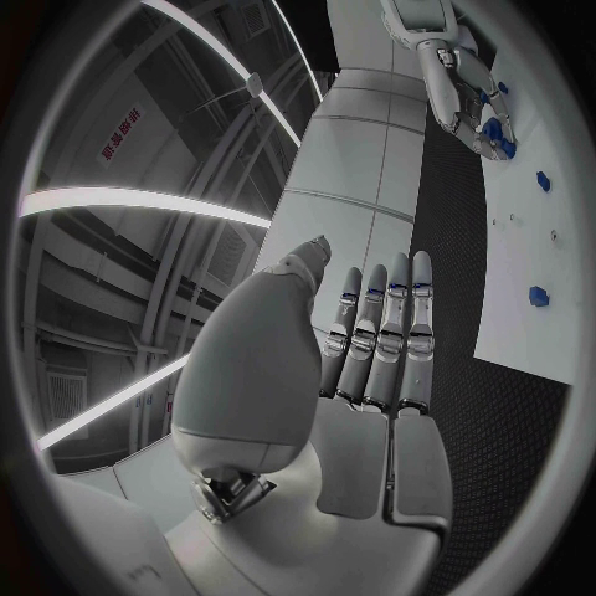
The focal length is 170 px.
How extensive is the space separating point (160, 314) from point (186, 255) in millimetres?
704

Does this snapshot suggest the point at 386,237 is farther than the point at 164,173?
No

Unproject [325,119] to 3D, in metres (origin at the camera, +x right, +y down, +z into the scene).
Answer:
(0.278, -1.586, 1.441)

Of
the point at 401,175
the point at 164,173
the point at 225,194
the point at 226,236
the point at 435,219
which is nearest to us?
the point at 435,219

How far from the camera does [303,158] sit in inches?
57.49

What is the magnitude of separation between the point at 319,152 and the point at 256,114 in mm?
1748

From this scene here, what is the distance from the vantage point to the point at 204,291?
8.544 feet

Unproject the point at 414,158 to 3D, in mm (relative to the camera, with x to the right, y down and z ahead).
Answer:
(945, -951, 1033)

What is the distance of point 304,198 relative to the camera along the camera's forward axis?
1378 millimetres

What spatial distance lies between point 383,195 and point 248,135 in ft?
8.266

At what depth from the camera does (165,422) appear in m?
1.743

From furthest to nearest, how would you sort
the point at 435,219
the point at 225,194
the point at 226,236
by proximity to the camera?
the point at 226,236 → the point at 225,194 → the point at 435,219

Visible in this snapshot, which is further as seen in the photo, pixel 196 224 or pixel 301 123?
pixel 301 123

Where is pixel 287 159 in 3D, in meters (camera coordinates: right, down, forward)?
(-0.289, -2.518, 3.270)

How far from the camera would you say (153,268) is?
1.612 meters

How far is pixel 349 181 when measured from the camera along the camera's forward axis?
4.058 feet

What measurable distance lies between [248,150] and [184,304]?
2250 mm

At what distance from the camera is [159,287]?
4.997 ft

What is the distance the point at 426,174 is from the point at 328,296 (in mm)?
853

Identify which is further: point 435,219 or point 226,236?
point 226,236

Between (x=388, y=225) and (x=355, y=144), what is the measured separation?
0.746 meters

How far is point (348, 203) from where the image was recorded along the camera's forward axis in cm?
121.8

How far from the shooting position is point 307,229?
132.3cm
